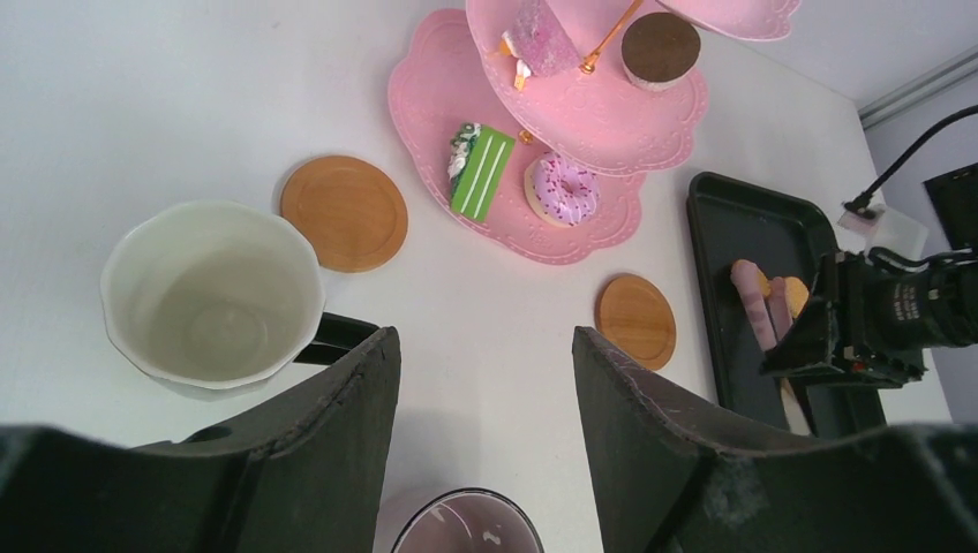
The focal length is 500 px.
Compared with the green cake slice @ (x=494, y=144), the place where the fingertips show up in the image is lower.
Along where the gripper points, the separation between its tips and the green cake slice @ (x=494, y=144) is 24.0 centimetres.
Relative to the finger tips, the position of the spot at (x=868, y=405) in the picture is lower.
